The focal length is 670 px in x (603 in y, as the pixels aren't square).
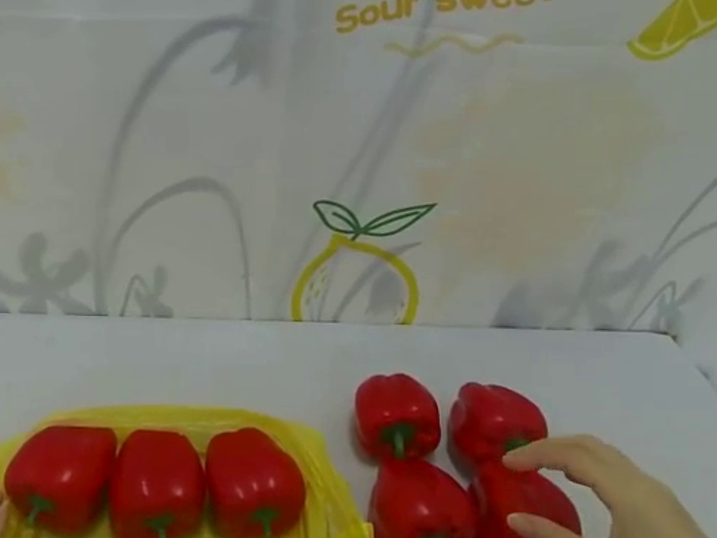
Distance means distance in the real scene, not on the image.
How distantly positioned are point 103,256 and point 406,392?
1.023 feet

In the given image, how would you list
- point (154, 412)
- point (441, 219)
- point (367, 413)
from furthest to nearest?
point (441, 219)
point (367, 413)
point (154, 412)

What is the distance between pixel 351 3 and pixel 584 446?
1.242 feet

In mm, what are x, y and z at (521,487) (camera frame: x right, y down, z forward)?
(117, 180, 543)

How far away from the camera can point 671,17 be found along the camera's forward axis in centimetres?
56.9

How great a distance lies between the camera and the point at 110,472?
18.80 inches

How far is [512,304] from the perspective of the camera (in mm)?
752

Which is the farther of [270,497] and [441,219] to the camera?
[441,219]

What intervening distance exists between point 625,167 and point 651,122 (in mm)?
48

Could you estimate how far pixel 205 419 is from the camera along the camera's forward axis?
1.729 ft

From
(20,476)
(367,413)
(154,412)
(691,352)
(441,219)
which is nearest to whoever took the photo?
(20,476)

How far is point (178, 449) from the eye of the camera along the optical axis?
1.649ft

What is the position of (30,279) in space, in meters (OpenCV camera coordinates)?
(-0.323, 0.013, 0.618)

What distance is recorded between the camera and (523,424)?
58.5cm

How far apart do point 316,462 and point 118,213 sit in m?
0.299

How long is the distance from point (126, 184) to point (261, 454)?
282mm

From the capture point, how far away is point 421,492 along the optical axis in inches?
20.45

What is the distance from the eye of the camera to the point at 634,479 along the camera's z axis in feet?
1.446

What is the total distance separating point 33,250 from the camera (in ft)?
1.962

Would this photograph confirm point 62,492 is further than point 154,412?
No

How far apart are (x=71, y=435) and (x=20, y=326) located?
0.604ft

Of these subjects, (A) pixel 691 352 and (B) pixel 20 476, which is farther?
(A) pixel 691 352

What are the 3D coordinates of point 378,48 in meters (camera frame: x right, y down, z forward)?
(0.015, -0.196, 0.542)
